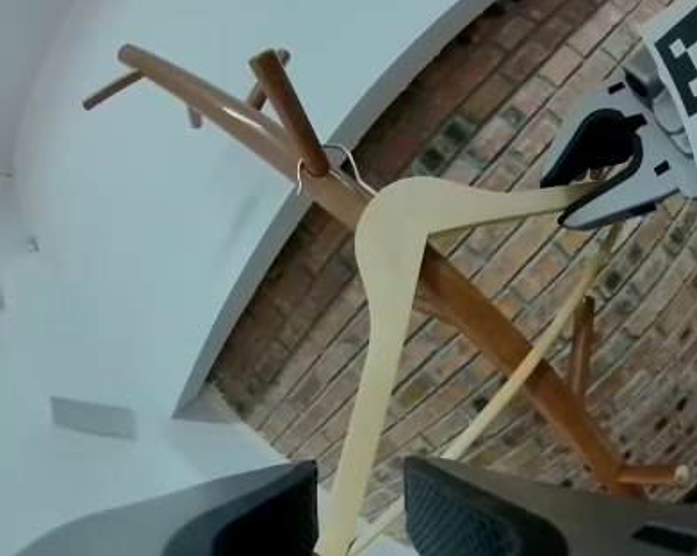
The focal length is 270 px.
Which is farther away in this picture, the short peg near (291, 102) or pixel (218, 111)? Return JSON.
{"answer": "pixel (218, 111)"}
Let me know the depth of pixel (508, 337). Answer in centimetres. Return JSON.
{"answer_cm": 17.7}
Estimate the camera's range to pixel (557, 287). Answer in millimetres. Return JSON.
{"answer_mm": 418}
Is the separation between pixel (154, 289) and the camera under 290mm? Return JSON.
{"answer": false}
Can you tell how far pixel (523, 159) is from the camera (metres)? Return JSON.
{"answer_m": 0.423}
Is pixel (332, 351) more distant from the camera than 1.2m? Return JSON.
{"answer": false}
